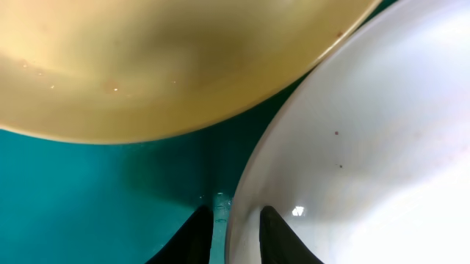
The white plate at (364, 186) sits 5.6 centimetres from the gripper's fingertips.
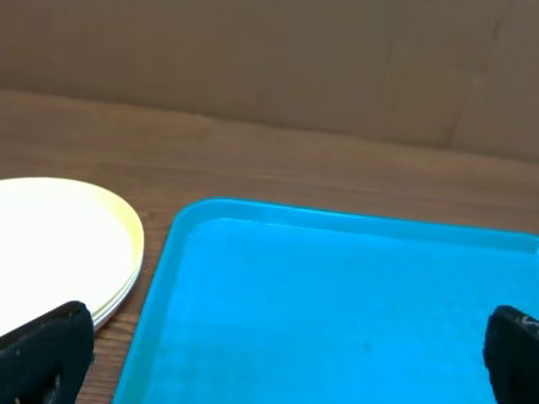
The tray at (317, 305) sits 23.4 centimetres from the gripper's fingertips.
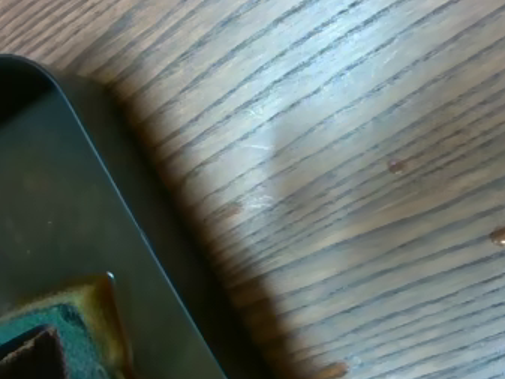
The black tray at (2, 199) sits 18.3 centimetres from the gripper's fingertips.
